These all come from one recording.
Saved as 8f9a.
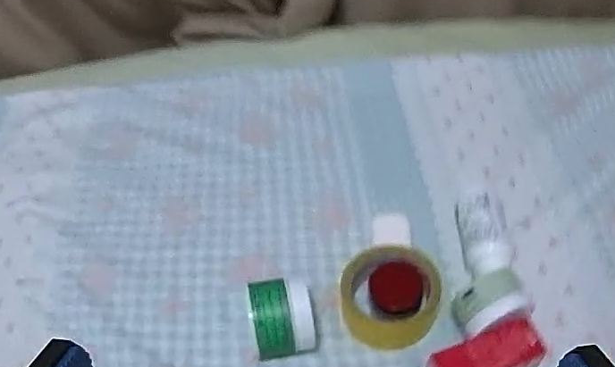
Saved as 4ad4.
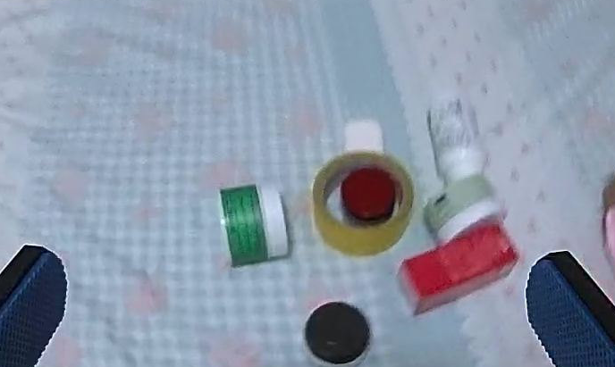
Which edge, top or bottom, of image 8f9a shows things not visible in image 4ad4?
top
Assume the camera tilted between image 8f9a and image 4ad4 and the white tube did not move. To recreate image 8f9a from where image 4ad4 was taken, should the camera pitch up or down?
up
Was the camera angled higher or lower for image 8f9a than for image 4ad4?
higher
